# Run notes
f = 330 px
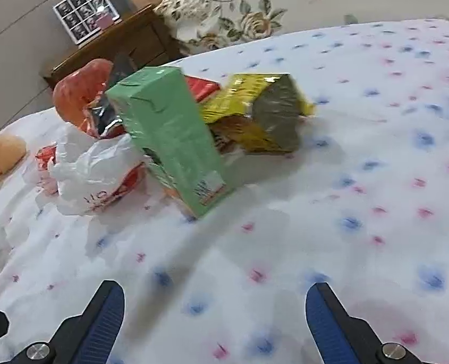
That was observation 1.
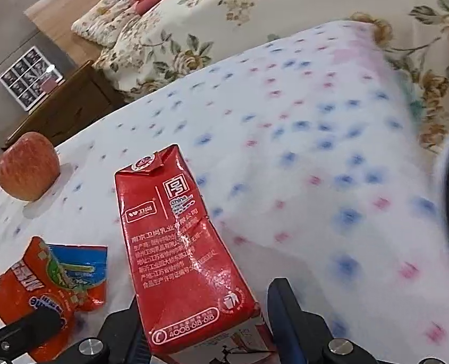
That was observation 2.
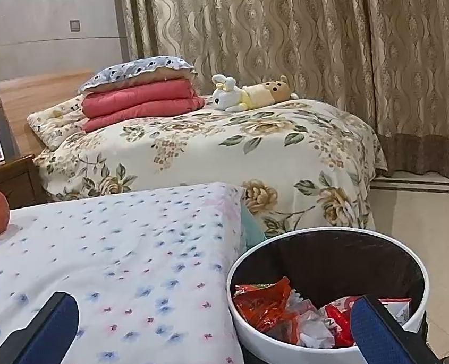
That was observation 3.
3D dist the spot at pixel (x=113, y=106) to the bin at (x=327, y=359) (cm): 138
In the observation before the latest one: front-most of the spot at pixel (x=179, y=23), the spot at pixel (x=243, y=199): spot at pixel (x=243, y=199)
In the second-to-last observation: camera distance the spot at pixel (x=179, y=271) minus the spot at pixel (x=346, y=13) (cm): -52
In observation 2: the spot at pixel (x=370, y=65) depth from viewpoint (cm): 21
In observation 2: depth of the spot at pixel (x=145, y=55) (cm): 110
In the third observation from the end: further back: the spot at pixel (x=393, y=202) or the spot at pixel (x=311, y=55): spot at pixel (x=311, y=55)
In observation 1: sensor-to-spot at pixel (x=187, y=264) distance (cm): 16
